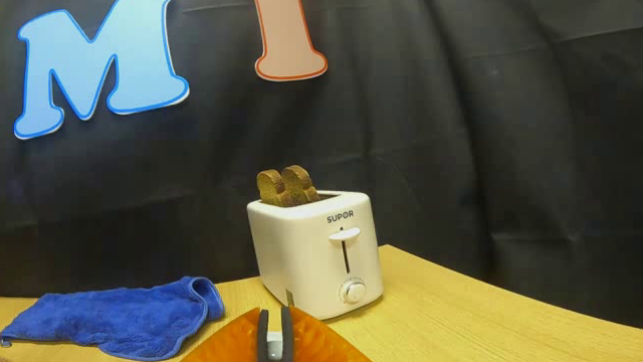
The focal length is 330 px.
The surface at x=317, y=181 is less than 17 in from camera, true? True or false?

False

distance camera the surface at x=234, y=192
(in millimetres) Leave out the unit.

551

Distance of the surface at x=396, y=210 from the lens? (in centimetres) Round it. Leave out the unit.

64

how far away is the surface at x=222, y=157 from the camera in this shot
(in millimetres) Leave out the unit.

544

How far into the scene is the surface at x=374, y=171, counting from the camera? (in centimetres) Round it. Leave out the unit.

65

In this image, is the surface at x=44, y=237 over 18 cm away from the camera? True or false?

True

